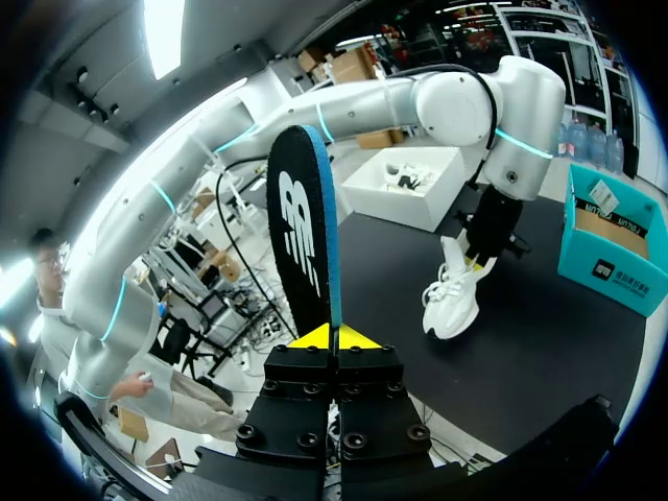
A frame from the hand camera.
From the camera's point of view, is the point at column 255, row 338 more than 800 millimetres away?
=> yep
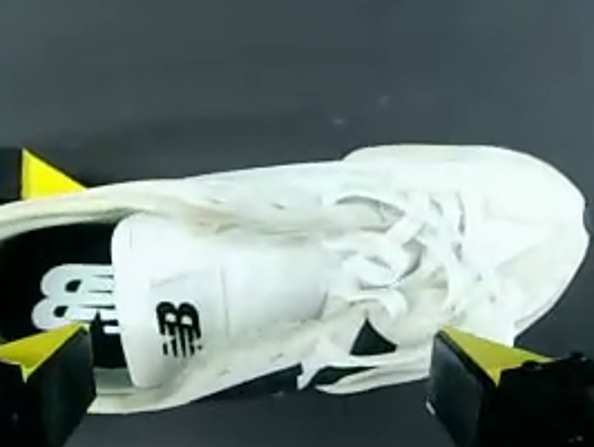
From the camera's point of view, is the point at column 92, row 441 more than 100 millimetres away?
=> yep
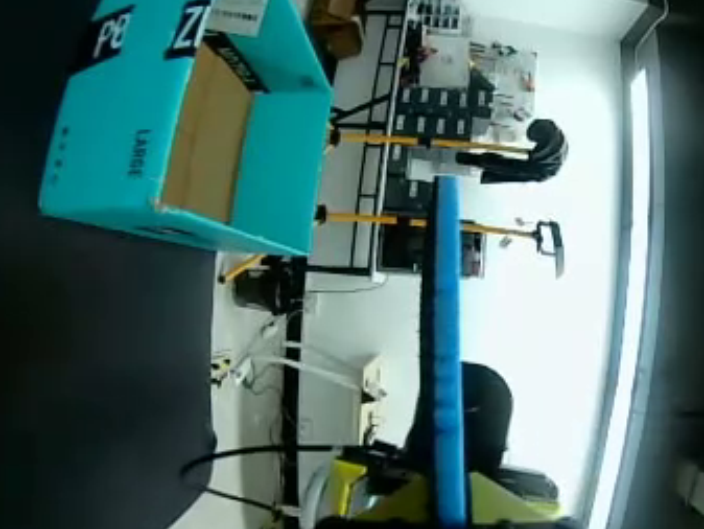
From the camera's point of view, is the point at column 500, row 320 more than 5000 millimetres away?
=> nope
